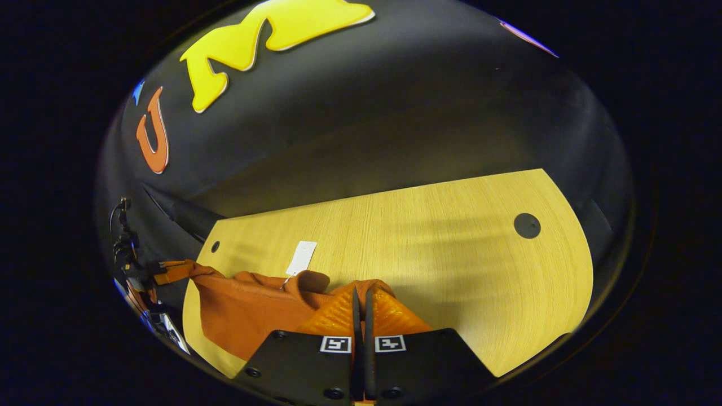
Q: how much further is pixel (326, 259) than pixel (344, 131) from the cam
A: around 0.097 m
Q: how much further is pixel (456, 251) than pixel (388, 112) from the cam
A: around 0.062 m
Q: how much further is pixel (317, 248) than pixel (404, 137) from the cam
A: around 0.109 m
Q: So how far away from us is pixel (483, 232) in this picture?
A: around 0.254 m
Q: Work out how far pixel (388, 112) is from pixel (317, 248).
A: around 0.295 m
